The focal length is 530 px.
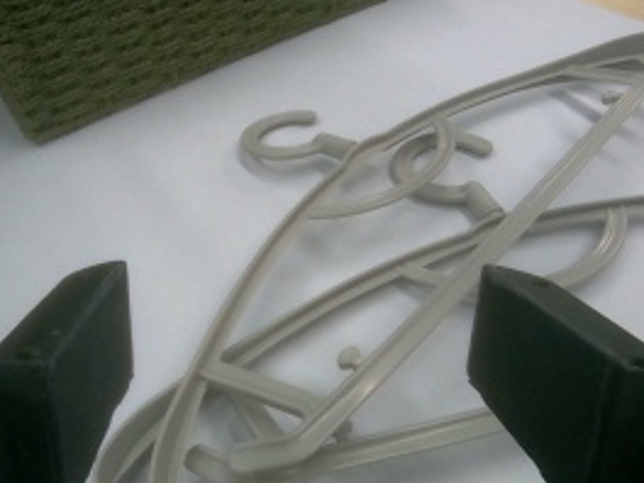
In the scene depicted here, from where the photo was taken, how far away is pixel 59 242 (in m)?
0.295

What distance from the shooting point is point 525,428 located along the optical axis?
0.294ft

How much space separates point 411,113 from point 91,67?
22.0cm

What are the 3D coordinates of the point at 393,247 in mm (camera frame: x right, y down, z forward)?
(37, 3, 291)

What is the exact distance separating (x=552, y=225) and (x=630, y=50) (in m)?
0.164

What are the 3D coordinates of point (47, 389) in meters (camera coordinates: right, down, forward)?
(-0.035, 0.019, 0.063)

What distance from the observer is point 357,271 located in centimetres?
28.0

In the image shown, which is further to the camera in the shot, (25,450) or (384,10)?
(384,10)

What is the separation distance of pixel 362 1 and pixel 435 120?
0.606 ft

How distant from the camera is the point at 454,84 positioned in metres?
0.392

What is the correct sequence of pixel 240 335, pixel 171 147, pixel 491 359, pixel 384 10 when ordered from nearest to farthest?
pixel 491 359 < pixel 240 335 < pixel 171 147 < pixel 384 10

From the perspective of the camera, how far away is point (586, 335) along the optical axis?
3.13 inches

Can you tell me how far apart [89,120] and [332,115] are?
175mm

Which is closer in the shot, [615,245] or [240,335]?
[240,335]

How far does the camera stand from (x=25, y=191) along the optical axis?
1.066ft

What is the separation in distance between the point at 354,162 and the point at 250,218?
69mm

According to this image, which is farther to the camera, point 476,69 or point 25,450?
point 476,69

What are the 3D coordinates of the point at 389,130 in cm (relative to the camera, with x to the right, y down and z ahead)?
(3.9, -6.7, 33.1)

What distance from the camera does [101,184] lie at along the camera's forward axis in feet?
1.075

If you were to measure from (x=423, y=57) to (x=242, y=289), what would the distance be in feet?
0.841

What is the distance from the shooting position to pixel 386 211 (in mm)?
309

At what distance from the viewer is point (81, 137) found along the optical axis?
361 mm

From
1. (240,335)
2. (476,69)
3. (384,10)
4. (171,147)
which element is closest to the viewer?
(240,335)
